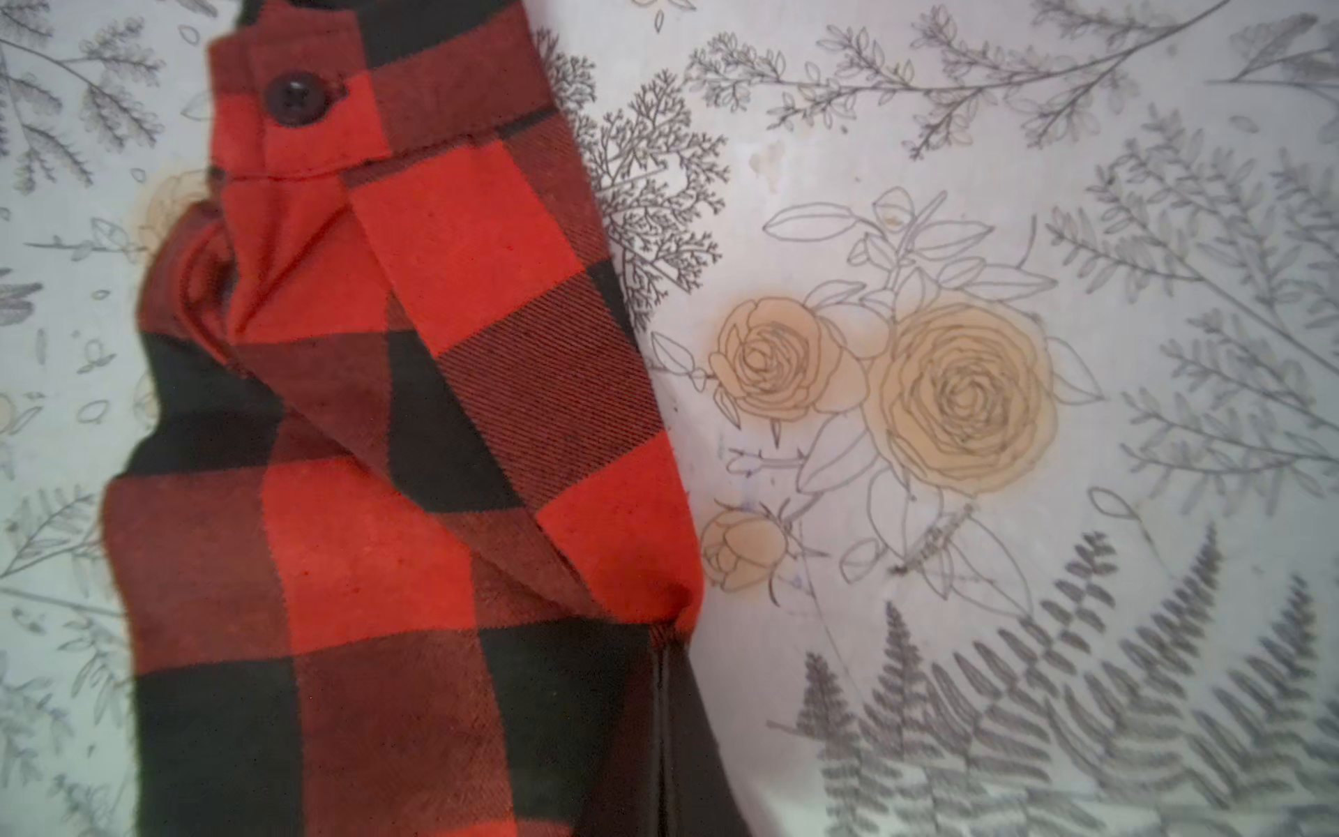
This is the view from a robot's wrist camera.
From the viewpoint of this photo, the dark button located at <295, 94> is 10.7 cm away.
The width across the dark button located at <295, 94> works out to 1.4 cm.
